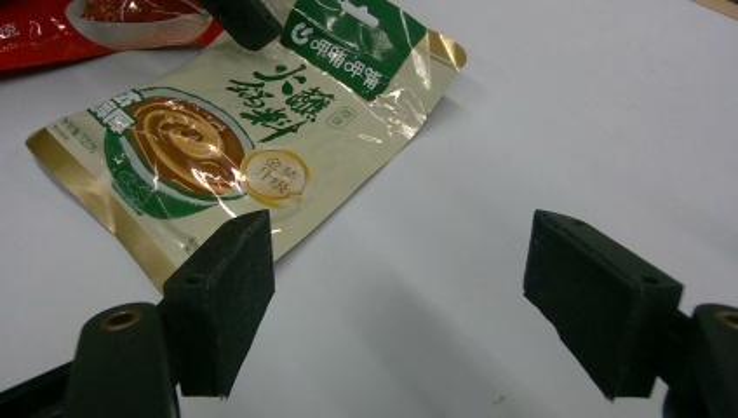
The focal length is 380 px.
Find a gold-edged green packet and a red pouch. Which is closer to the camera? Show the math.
Gold-edged green packet: pixel (253, 134), depth ≈ 16.9 cm
Red pouch: pixel (54, 30), depth ≈ 19.6 cm
Comparison: 16.9 < 19.6
Closer: gold-edged green packet
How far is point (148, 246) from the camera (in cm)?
14.5
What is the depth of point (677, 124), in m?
0.215
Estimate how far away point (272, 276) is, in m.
0.097
